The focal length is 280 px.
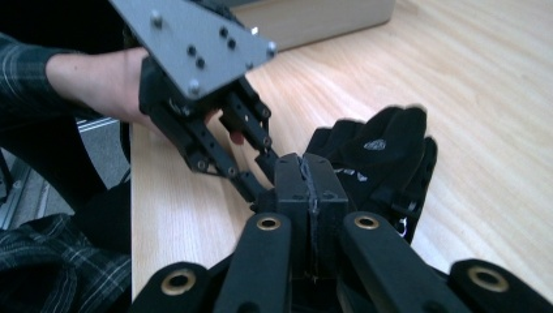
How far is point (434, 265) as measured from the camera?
192 mm

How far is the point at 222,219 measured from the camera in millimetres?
233

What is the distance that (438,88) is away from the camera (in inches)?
11.99

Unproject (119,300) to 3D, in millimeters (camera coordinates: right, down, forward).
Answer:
(-138, 127, 247)

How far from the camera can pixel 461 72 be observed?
1.040ft

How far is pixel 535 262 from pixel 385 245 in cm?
20.0

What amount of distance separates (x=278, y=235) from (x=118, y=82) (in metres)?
0.192

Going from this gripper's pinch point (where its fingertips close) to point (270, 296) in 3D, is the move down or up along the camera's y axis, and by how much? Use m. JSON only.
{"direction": "down", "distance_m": 0.017}

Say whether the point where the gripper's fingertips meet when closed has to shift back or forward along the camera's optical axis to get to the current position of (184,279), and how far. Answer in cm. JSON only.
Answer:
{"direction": "back", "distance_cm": 5.5}

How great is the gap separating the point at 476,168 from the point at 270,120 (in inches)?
7.56

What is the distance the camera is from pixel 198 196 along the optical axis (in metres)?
0.250

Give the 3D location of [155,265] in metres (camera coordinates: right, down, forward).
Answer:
(-0.092, 0.083, 0.215)

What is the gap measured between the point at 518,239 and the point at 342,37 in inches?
12.07

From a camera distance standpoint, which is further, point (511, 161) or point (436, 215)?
point (511, 161)

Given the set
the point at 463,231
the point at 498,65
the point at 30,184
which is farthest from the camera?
the point at 30,184

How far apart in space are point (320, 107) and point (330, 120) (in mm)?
23

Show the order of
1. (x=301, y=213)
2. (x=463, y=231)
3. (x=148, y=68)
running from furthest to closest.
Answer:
(x=463, y=231)
(x=148, y=68)
(x=301, y=213)

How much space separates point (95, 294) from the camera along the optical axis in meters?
0.242

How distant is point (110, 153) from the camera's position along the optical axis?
4.005 ft

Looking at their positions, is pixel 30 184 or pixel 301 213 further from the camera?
pixel 30 184

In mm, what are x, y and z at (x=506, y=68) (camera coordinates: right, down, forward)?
(256, -97, 312)

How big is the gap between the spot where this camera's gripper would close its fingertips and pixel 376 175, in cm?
9.5

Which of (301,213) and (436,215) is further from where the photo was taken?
(436,215)

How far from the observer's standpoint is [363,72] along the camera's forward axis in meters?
0.336

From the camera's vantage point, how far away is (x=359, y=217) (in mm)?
73

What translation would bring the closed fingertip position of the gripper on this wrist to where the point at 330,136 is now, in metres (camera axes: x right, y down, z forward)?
(0.039, -0.024, 0.139)

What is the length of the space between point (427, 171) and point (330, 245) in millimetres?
178
